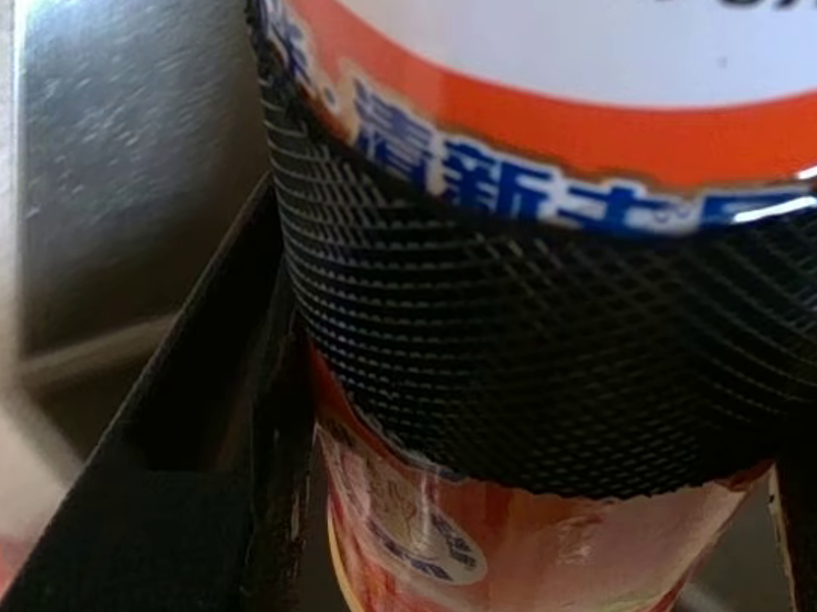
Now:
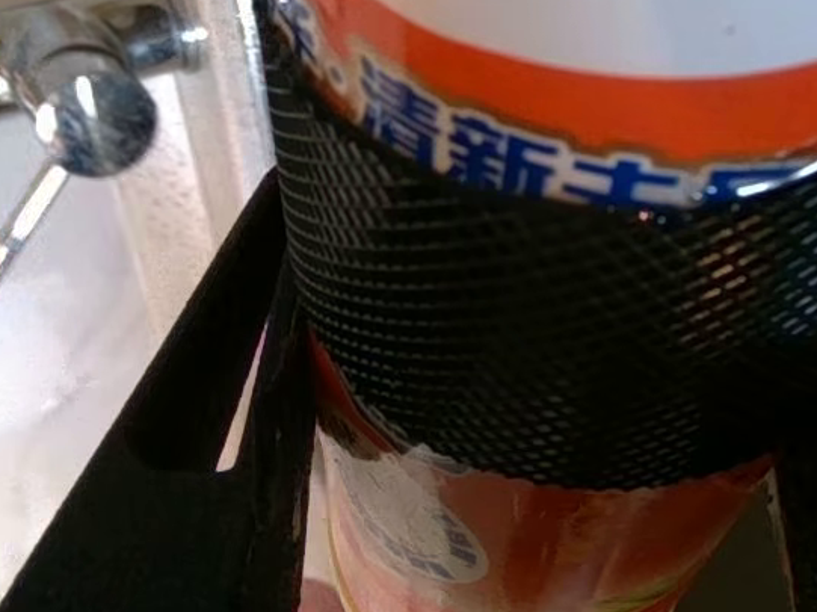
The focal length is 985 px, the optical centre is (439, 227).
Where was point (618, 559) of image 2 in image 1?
on the gripper
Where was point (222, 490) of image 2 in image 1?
on the gripper
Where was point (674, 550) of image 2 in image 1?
on the gripper
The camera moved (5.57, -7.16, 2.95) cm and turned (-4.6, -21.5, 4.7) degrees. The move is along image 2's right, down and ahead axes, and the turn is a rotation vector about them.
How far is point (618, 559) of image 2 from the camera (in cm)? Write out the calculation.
In image 1: it moves with the camera, so can't triangulate
Depth by eye ≈ 10.0 cm
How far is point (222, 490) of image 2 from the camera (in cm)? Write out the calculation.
In image 1: it moves with the camera, so can't triangulate
Depth by eye ≈ 8.4 cm
